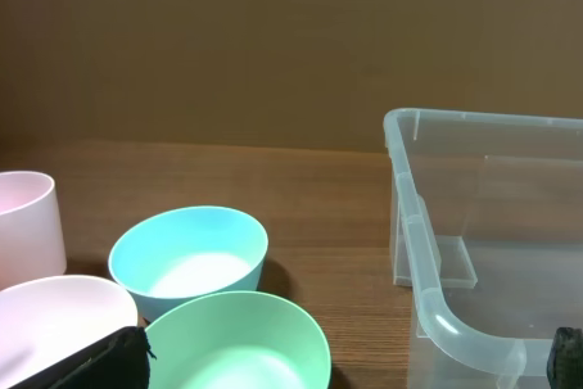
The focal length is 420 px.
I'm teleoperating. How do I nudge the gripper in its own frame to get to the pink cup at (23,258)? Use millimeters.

Left: 248 mm, down: 105 mm, forward: 189 mm

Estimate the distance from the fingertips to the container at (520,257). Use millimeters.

359 mm

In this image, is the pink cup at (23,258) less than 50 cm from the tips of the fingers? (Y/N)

Y

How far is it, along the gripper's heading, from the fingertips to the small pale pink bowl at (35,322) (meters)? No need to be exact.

0.15 m

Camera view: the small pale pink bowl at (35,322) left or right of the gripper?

Left

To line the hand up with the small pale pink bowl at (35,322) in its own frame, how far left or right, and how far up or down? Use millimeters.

Left: 219 mm, down: 131 mm

